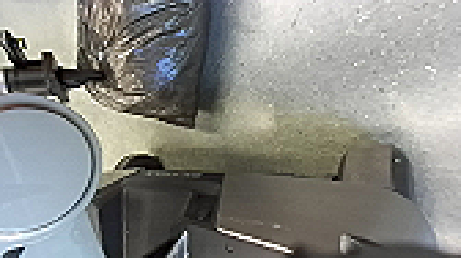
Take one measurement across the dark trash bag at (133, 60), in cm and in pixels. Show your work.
Real size ≈ 23.2 cm
Endpoints: (81, 58), (201, 63)
Size in pixels = √((201 − 81)² + (63 − 58)²) = 120 px
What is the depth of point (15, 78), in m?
0.429
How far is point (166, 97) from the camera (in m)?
0.471
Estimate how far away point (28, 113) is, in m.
0.223
